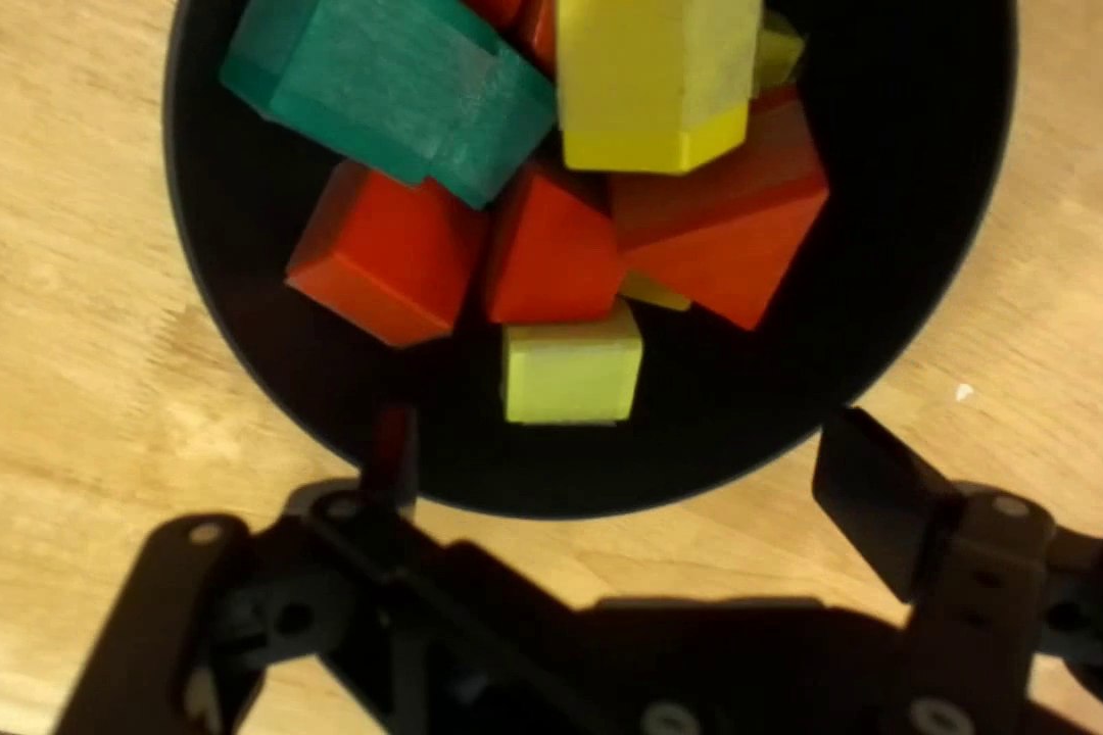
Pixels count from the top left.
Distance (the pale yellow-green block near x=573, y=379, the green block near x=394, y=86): 3 in
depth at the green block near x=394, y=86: 6 in
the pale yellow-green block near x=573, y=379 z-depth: 8 in
